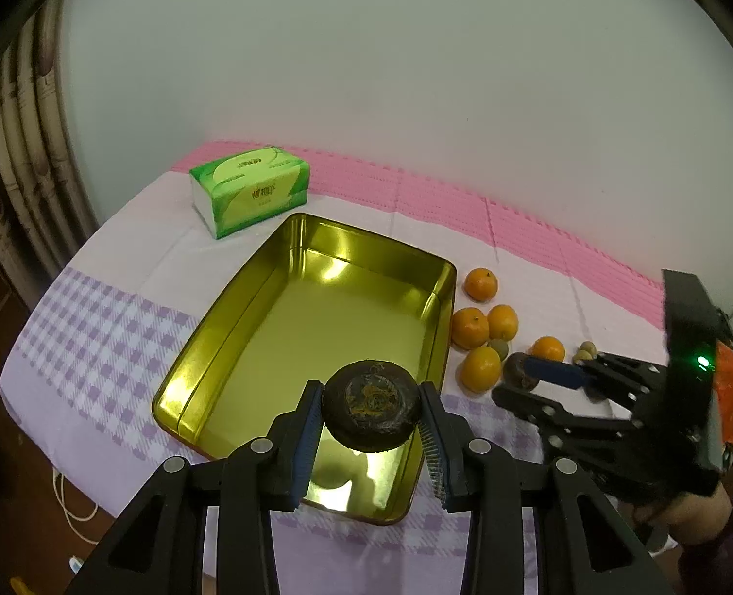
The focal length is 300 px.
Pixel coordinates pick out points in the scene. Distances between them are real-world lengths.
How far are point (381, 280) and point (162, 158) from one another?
64.9 centimetres

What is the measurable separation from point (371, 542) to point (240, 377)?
162 millimetres

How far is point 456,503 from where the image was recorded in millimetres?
62

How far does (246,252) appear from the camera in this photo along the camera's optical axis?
31.1cm

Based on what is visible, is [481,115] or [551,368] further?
[481,115]

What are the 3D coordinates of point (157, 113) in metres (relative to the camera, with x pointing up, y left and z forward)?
(0.424, 0.472, 0.456)

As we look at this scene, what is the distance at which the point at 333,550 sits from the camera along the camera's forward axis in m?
0.15

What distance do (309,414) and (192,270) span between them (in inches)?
10.26

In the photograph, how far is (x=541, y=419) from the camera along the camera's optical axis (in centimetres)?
14.6

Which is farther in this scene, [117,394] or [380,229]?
[380,229]

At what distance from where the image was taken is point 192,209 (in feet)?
1.14

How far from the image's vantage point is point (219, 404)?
203 millimetres

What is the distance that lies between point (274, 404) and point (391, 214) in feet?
0.96

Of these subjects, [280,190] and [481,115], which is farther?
[481,115]

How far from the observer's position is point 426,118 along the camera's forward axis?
423mm

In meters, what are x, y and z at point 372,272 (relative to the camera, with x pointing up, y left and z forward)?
(0.027, -0.007, 0.319)

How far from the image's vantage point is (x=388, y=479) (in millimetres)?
190

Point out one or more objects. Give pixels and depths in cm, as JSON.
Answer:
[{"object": "empty tin", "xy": [270, 292], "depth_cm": 27.9}, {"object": "dark fruit", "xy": [371, 405], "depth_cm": 10.1}]
